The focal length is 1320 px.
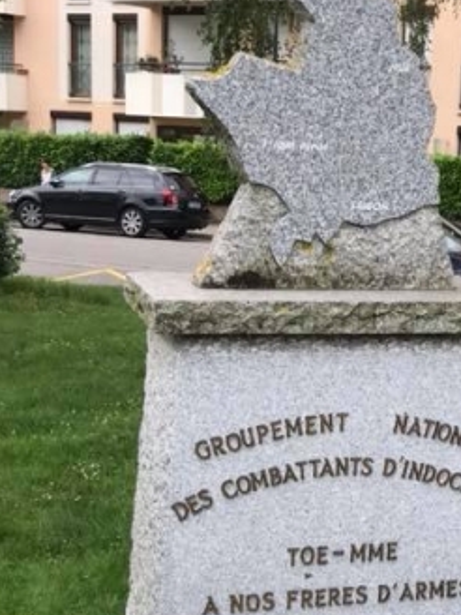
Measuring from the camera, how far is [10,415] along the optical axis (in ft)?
30.8

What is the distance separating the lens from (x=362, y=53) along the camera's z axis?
4.22m

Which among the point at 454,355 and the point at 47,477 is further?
the point at 47,477

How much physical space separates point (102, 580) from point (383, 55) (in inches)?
120

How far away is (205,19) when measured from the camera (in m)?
12.4

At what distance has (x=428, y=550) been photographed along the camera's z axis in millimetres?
4140

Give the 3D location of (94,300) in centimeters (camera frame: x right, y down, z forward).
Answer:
(-160, -6, 1595)

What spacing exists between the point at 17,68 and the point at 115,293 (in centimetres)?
2880

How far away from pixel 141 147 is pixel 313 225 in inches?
1360

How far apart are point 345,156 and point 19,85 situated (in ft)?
134

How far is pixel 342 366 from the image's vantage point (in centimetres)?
400

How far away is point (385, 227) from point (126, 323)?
32.3 feet

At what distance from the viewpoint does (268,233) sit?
4.14m

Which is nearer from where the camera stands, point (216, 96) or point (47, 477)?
point (216, 96)

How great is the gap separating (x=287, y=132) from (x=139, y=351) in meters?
8.07

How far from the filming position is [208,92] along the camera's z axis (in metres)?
4.10

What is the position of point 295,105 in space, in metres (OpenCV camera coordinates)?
(0.20, -0.61, 4.15)

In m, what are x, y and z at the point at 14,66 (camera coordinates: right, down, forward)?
(-6.86, -7.62, 44.34)

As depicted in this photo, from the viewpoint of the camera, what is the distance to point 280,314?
385 cm

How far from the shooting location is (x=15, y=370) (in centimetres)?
1111

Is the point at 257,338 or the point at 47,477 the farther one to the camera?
the point at 47,477
